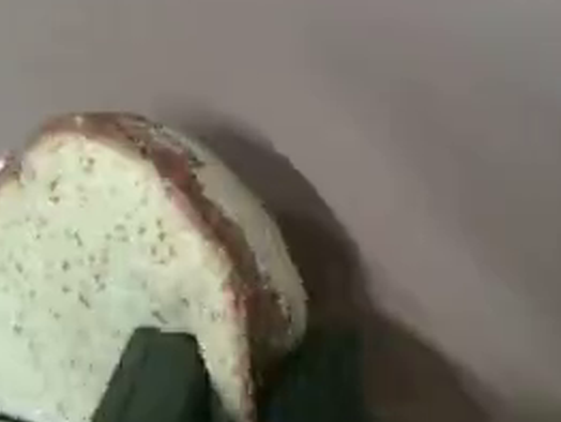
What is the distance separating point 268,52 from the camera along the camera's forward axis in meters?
0.201

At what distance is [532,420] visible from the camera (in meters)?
0.171

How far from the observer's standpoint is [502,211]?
0.561 ft

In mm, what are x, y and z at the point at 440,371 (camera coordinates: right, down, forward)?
(34, 34, 182)

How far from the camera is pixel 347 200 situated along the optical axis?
0.630 feet

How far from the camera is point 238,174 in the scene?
210 millimetres

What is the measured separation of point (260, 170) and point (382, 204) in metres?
0.035

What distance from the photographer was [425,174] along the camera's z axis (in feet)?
0.591

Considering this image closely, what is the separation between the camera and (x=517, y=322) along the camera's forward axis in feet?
0.561

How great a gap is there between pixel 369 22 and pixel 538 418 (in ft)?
0.299

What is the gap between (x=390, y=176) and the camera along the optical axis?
18.5 cm

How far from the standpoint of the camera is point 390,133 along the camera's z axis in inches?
7.24

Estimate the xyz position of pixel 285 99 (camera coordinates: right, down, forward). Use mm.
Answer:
(1, -27, 200)

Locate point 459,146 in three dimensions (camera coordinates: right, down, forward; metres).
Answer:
(0.038, -0.014, 0.175)
